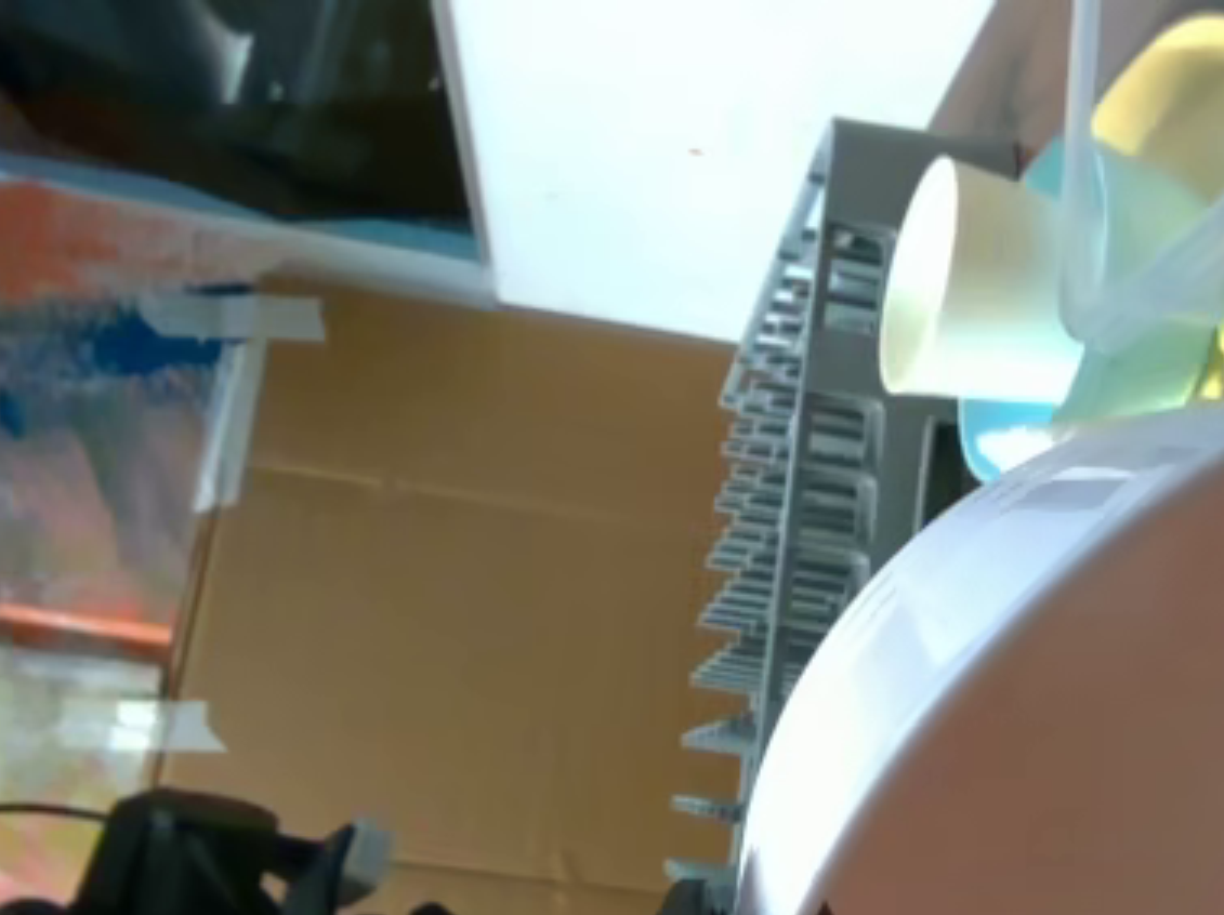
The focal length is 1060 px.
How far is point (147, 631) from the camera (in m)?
1.077
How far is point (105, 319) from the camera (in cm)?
112.0
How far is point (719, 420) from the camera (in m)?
1.189
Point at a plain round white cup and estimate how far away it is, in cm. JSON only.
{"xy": [975, 342], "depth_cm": 32.7}
